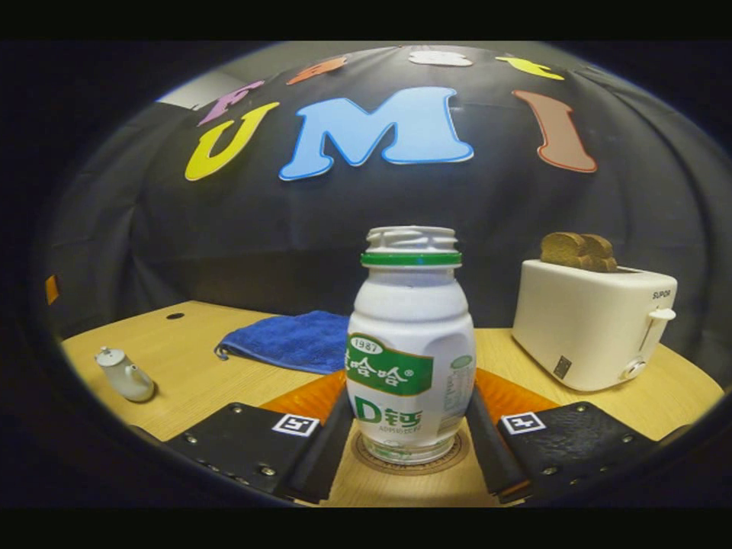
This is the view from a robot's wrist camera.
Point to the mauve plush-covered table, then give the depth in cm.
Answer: No mauve plush-covered table in this image.
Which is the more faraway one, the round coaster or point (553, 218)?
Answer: point (553, 218)
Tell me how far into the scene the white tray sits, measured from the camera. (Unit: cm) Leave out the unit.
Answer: No white tray visible.
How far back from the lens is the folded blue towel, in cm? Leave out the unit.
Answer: 29.8
